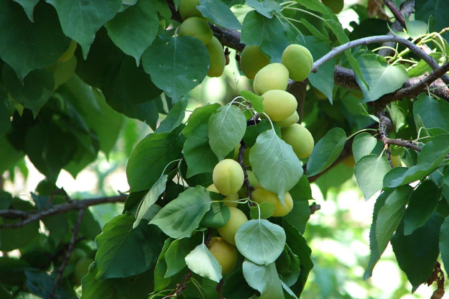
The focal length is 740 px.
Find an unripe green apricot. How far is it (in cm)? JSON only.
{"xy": [216, 58], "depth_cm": 76.7}
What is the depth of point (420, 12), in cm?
84.6
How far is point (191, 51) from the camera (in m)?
0.727
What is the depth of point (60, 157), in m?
0.975
